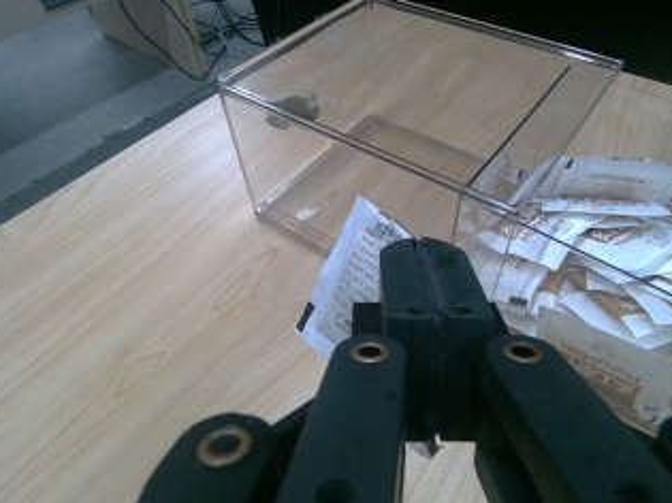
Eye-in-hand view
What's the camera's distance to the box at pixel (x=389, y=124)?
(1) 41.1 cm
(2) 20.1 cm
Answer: (1)
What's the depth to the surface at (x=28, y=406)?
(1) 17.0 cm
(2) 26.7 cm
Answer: (2)
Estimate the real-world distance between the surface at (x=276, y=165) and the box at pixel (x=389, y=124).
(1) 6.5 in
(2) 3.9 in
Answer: (1)
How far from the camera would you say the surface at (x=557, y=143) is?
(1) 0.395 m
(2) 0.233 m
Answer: (2)
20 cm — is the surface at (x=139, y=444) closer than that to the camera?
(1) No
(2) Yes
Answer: (1)
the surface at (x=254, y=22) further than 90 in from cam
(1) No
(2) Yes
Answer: (1)
